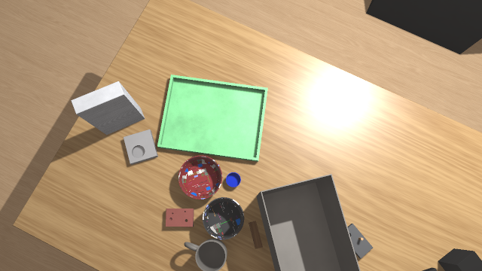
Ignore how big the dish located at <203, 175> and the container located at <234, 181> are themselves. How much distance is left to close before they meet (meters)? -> 0.012 m
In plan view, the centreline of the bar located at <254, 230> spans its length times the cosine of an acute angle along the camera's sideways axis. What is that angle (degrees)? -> 75 degrees
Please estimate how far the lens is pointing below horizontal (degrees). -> 77 degrees
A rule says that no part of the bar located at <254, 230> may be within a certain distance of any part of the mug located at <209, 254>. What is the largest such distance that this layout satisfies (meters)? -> 0.071 m
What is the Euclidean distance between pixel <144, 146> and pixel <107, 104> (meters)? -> 0.191 m
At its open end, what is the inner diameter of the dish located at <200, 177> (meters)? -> 0.108 m
